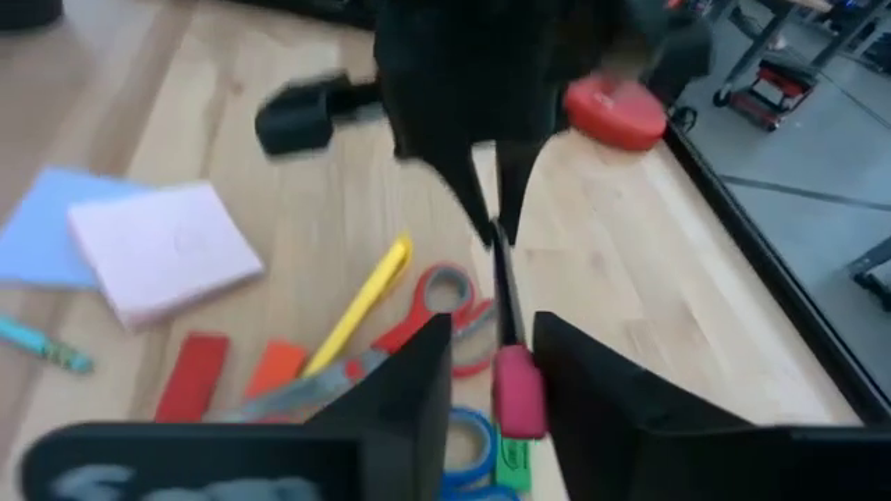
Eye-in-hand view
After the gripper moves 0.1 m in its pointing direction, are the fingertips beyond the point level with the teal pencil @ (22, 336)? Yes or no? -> Yes
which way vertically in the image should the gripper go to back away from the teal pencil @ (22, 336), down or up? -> up
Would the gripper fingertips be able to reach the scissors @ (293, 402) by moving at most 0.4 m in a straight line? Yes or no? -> Yes
